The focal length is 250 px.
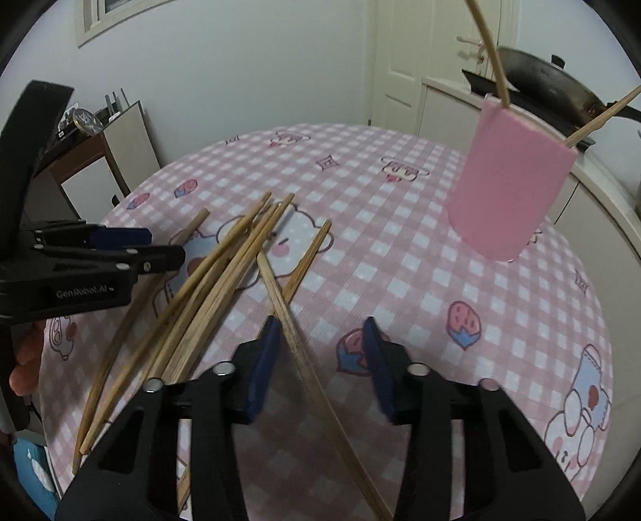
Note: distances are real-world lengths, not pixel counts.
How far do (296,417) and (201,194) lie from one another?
0.205 m

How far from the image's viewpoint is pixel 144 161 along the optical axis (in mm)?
910

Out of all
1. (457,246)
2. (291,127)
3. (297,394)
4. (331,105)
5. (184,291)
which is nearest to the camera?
(297,394)

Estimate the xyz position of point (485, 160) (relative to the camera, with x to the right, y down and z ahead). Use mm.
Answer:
(109, -66, 126)

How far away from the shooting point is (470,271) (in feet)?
0.500

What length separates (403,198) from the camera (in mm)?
203

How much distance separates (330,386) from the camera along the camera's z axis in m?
0.111

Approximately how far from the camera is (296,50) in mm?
1002

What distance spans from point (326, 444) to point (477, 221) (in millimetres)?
171

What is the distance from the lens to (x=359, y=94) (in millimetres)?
1331

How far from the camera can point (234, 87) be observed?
41.89 inches

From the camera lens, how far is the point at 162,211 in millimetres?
202

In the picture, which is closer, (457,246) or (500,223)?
(500,223)

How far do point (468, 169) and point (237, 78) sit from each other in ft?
4.584

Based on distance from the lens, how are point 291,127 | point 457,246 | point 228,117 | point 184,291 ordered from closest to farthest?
point 184,291 < point 457,246 < point 291,127 < point 228,117

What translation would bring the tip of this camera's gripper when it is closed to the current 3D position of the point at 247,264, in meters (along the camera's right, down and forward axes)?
(-0.046, -0.035, 0.021)

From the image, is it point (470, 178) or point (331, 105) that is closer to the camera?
point (470, 178)

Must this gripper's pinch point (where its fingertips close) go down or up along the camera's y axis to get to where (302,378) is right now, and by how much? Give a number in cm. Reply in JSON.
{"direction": "down", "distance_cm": 2.2}

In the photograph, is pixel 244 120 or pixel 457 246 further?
pixel 244 120

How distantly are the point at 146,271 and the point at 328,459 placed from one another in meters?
0.139

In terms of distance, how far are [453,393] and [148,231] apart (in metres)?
0.224

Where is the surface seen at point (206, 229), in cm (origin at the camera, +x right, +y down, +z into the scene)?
(-9.0, -2.6, 18.2)

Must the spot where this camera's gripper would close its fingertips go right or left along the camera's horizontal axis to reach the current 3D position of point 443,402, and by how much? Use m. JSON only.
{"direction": "right", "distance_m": 0.037}

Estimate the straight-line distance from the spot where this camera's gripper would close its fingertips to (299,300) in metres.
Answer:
0.023

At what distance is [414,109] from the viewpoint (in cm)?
102.3

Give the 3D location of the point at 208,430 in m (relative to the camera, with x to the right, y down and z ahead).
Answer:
(-0.030, 0.045, 0.050)

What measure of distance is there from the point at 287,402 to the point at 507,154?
0.185 m
